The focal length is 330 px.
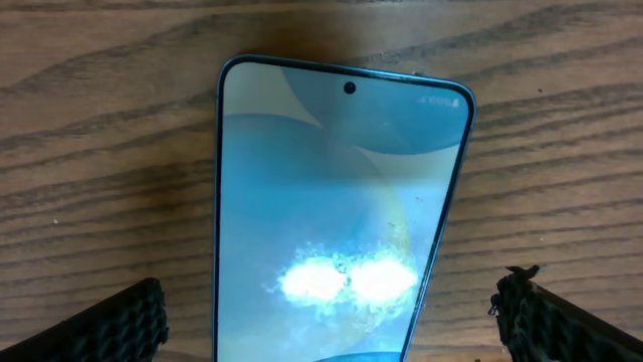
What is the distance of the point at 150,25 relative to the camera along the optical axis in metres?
0.095

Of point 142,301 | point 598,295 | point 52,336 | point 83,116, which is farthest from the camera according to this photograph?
point 598,295

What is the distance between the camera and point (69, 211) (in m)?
0.115

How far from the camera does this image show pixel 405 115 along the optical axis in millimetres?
95

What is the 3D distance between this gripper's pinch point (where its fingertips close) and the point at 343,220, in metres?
0.025

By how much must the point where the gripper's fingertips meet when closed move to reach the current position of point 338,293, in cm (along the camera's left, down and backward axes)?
(-0.7, 0.6, -2.3)

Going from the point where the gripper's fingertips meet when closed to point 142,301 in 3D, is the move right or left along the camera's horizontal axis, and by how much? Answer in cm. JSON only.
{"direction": "left", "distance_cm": 4.5}

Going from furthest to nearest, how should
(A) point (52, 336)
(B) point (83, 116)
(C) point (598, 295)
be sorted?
(C) point (598, 295)
(B) point (83, 116)
(A) point (52, 336)

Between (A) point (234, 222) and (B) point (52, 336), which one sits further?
(A) point (234, 222)

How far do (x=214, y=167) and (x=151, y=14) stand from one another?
0.158 ft

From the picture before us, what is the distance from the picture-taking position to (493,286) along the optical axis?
0.127 metres

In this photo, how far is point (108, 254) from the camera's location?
0.397 feet

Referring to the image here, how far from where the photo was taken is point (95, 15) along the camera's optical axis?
0.094 m

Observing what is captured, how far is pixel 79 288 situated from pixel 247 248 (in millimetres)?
73

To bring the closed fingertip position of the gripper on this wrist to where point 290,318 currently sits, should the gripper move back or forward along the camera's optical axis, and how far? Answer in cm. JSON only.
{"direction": "forward", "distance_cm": 2.7}

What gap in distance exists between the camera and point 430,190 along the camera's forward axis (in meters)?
0.103

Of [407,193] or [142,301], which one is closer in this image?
[142,301]

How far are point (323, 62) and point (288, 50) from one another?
0.011 meters

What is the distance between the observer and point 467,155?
109 millimetres

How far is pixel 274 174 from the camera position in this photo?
0.102 metres

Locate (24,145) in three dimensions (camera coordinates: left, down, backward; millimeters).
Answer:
(98, -12, -107)

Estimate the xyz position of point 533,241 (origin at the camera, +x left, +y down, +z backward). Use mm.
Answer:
(-78, 22, -120)

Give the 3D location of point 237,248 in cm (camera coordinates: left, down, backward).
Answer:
(2.9, 2.3, -11.1)

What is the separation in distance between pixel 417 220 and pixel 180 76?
0.087 meters

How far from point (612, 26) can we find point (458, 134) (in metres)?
0.055

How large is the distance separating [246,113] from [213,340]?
9.2 centimetres

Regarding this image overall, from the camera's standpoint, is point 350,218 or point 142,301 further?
point 350,218
